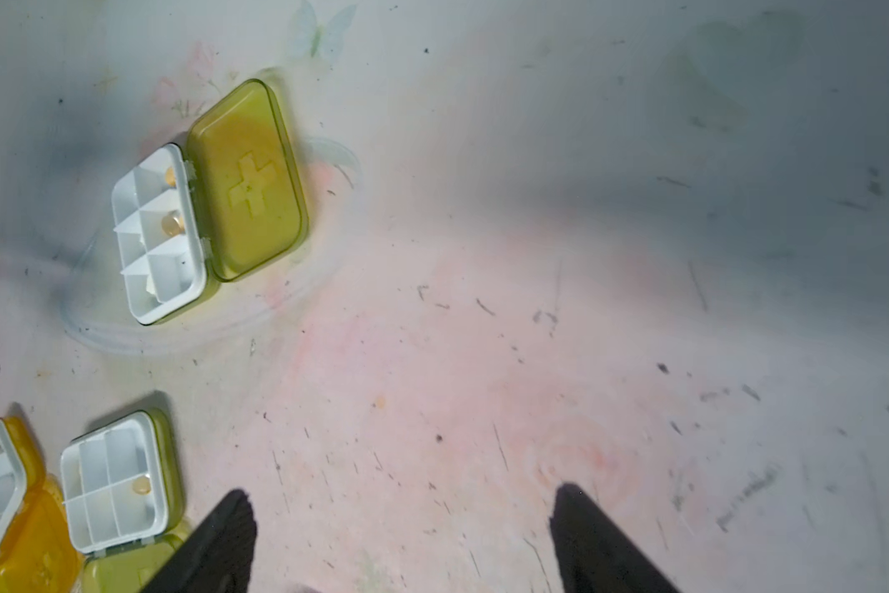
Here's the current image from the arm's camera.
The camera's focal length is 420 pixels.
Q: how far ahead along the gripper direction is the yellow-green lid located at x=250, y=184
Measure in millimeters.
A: 176 millimeters.
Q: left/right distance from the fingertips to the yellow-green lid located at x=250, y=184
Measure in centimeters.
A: 8.5 centimeters to the left.
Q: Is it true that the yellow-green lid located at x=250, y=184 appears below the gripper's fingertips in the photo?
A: No.
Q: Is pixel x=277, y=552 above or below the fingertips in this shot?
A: Below.
